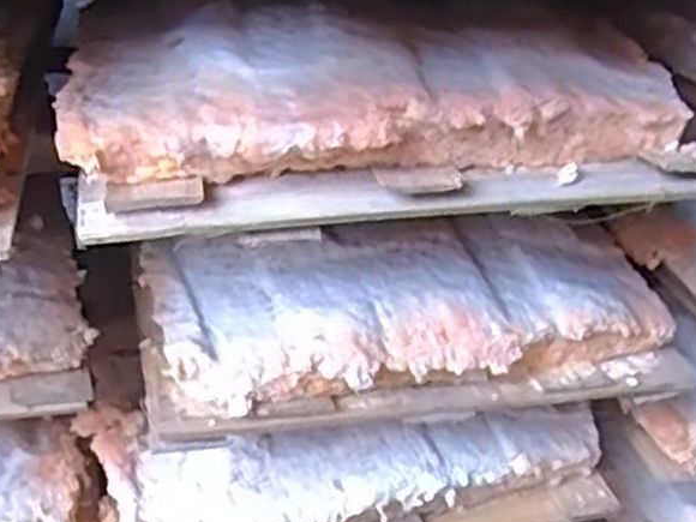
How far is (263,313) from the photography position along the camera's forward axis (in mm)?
357

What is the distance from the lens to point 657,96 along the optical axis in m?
0.323

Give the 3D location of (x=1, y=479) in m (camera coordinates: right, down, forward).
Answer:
(-0.140, 0.089, 0.373)

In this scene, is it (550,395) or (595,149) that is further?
(550,395)

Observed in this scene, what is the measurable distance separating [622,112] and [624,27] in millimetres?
124

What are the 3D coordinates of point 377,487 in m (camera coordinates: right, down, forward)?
(0.012, 0.095, 0.383)

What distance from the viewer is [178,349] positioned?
342 mm

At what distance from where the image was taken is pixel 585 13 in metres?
0.413

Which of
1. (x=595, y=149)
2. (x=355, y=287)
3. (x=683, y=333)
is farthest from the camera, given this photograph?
(x=683, y=333)

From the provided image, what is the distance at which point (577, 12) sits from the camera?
41.3 cm

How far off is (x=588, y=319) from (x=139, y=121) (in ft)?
0.636

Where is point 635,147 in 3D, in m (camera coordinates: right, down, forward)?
(0.102, -0.040, 0.320)

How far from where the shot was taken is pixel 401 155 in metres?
0.309

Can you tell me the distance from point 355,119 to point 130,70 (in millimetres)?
86

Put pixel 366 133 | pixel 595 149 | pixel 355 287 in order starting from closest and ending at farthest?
pixel 366 133, pixel 595 149, pixel 355 287

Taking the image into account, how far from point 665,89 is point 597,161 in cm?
3.8

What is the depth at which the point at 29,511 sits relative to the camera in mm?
363

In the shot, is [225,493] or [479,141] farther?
[225,493]

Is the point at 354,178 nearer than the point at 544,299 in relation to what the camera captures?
Yes

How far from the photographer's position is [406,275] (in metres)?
0.370

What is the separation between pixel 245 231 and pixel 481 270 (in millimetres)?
127

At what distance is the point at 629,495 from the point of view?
0.488m

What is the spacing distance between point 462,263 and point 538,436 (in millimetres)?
94
